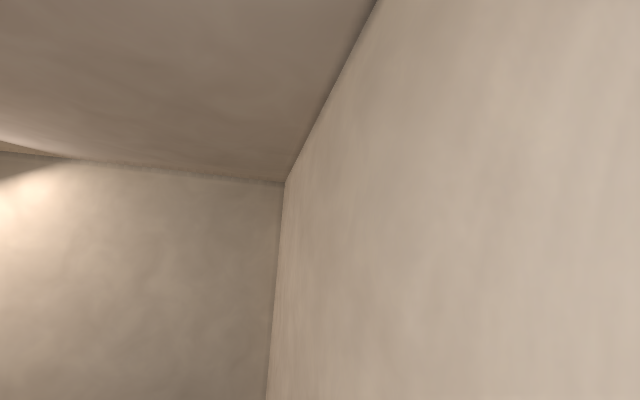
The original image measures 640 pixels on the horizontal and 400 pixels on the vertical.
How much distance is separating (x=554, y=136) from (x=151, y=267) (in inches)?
112.76

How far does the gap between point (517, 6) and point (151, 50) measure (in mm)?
981

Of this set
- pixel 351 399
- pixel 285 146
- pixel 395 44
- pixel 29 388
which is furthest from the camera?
pixel 29 388

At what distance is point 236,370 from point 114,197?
196.8cm

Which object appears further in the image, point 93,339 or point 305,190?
point 93,339

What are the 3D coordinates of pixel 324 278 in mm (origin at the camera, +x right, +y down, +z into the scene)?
(14, 248, 819)

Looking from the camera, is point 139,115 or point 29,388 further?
point 29,388

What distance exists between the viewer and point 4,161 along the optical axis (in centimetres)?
223.1

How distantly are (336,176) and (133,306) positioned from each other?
250.6cm

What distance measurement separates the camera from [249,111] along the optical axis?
120.3cm

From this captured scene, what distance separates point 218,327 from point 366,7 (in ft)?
8.829

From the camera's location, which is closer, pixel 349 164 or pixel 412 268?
pixel 412 268

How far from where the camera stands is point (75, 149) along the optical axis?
2.041m

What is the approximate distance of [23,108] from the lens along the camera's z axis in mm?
1340

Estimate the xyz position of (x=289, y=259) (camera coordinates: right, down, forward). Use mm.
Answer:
(-204, 398, 1732)

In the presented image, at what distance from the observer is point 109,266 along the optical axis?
2.308m

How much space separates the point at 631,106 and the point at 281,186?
2.660 m

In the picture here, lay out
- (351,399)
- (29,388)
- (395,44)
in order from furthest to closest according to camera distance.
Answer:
(29,388) > (351,399) > (395,44)

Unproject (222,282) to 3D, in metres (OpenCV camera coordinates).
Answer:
(-0.942, 0.797, 2.502)

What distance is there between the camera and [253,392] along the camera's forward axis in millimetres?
2443

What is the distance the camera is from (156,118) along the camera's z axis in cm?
135.2

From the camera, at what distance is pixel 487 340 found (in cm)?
24.0

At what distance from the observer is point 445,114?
1.078 ft
